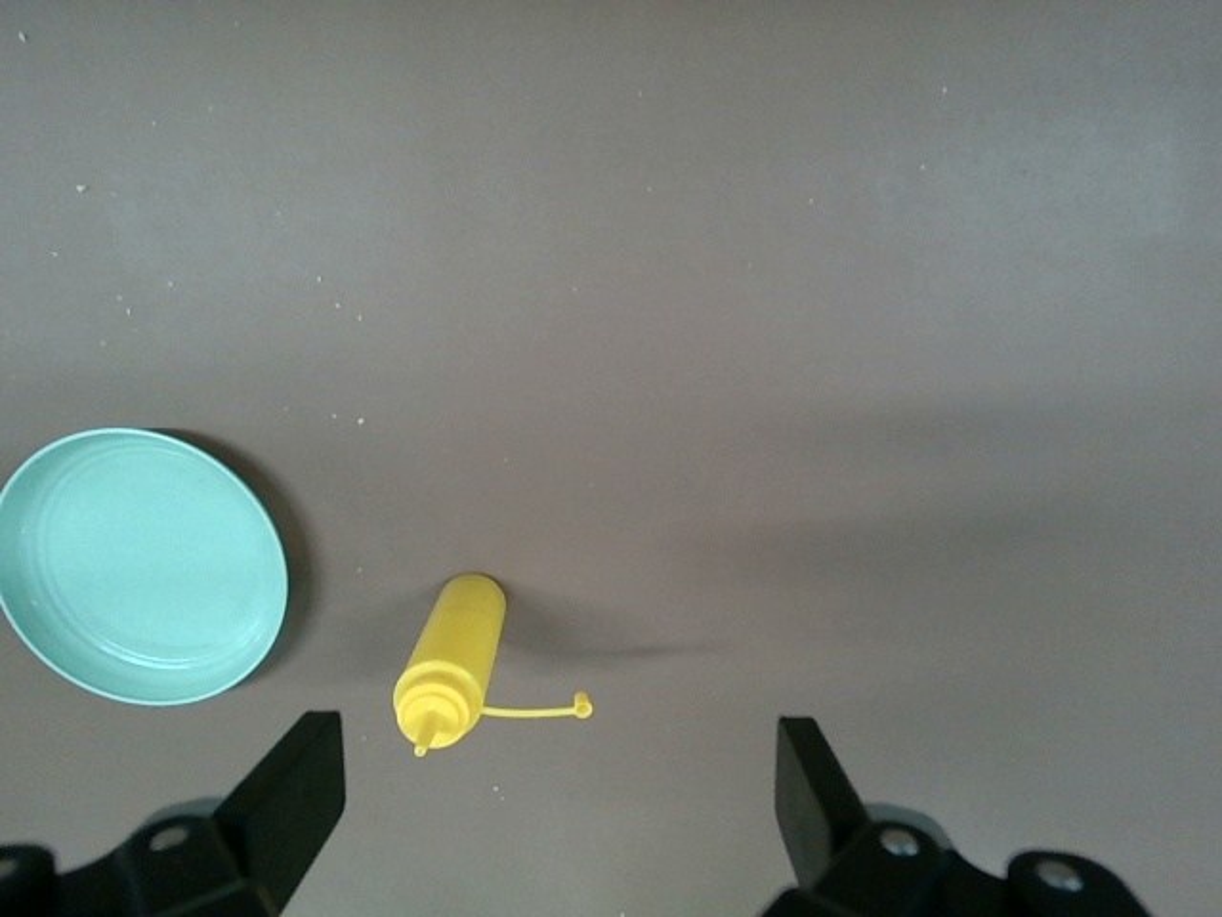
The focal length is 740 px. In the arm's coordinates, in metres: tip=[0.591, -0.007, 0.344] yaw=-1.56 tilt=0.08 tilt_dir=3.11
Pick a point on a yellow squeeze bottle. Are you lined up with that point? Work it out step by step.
Yellow squeeze bottle: at (443, 682)
Going straight down, the gripper lands at: (596, 449)
Gap right in the image ≈ -0.079 m
Gap up in the image ≈ -0.098 m
Image right, in the arm's axes = (cos(yaw), sin(yaw)) = (cos(-1.56), sin(-1.56)) = (0.011, -1.000)
Image up, in the arm's axes = (-sin(yaw), cos(yaw)) = (1.000, 0.011)
Move = gap right · image right + gap up · image up = -0.079 · (0.011, -1.000) + (-0.098) · (1.000, 0.011) = (-0.099, 0.078) m
New position = tip + move = (0.591, -0.007) + (-0.099, 0.078) = (0.492, 0.071) m
Distance to move = √((-0.099)² + 0.078²) = 0.126 m
Lined up (within 0.02 m)? 0.126 ≥ 0.02, so no
